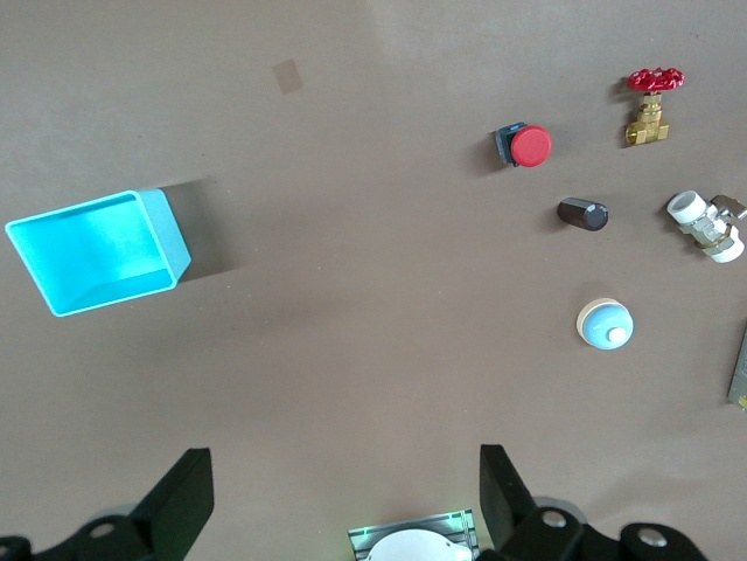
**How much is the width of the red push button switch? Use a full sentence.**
Measured across, the red push button switch comes to 4.0 cm.

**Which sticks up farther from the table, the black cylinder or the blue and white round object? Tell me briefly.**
The one that's taller is the black cylinder.

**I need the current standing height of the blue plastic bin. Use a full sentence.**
In this pose, the height of the blue plastic bin is 6.7 cm.

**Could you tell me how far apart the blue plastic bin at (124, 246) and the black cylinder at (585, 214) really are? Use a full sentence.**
The 3D distance between the blue plastic bin at (124, 246) and the black cylinder at (585, 214) comes to 52.4 cm.

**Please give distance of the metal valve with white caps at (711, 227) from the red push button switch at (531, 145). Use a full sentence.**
The metal valve with white caps at (711, 227) and the red push button switch at (531, 145) sit about 25.0 cm from each other.

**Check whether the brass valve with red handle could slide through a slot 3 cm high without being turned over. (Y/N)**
N

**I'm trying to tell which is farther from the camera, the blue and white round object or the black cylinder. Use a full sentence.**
Between the blue and white round object and the black cylinder, the greater distance from the camera belongs to the blue and white round object.

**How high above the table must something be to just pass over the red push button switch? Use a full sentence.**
The top of the red push button switch is 7.5 cm above the table.

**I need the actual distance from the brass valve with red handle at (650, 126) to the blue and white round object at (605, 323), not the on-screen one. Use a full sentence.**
The brass valve with red handle at (650, 126) and the blue and white round object at (605, 323) are 22.7 cm apart.

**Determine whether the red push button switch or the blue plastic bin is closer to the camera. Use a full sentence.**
Between the red push button switch and the blue plastic bin, the one more in the foreground is the red push button switch.

